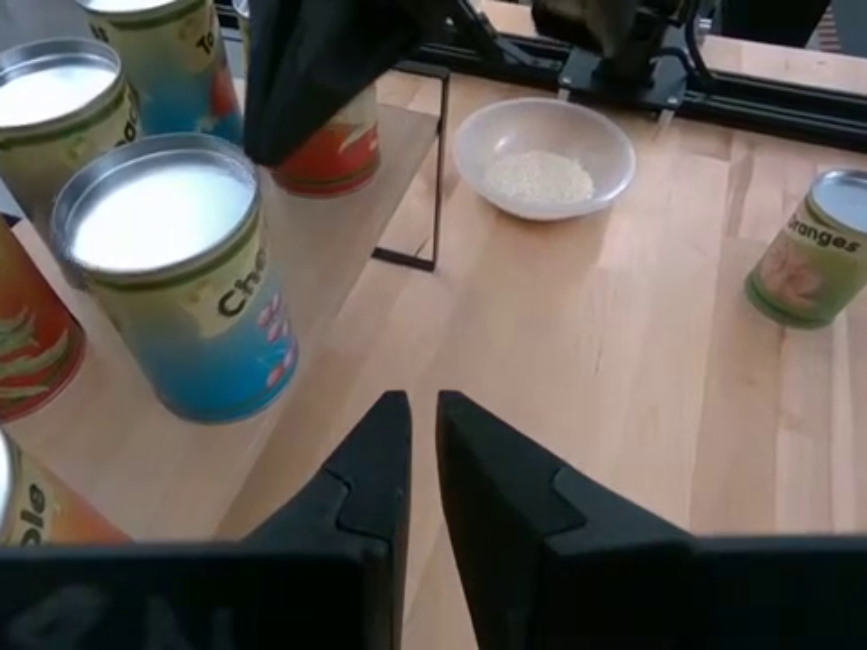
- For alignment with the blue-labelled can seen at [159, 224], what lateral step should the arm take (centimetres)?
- Maybe 7.9 cm left.
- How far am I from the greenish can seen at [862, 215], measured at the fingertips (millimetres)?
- That's about 426 mm.
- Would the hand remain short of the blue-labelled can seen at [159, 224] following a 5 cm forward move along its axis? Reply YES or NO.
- YES
